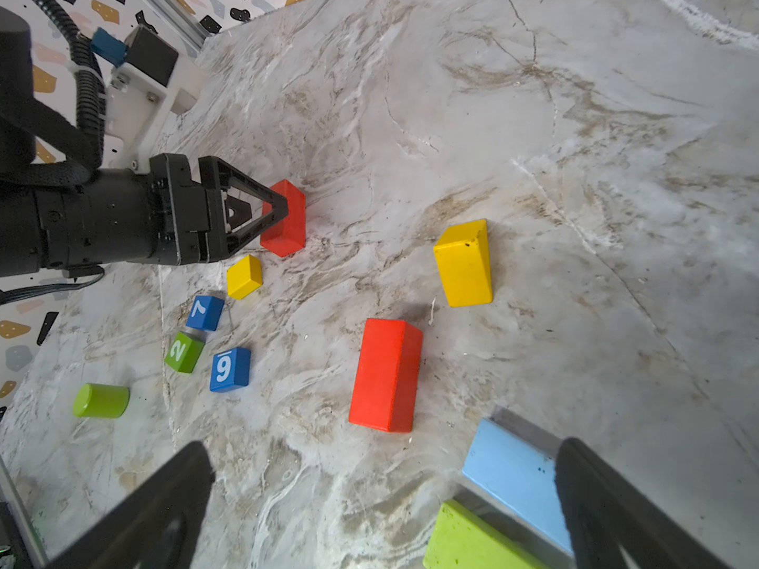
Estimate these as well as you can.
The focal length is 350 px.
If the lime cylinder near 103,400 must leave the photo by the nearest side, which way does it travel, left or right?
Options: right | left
left
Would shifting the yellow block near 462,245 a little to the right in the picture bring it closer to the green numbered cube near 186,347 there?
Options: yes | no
no
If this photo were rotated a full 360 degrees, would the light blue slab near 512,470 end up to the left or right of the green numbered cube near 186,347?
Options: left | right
right
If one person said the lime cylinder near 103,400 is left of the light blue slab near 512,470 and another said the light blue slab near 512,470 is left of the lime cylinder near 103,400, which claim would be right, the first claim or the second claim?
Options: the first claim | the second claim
the first claim
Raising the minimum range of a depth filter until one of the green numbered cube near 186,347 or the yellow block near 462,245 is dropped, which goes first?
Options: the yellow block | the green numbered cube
the yellow block
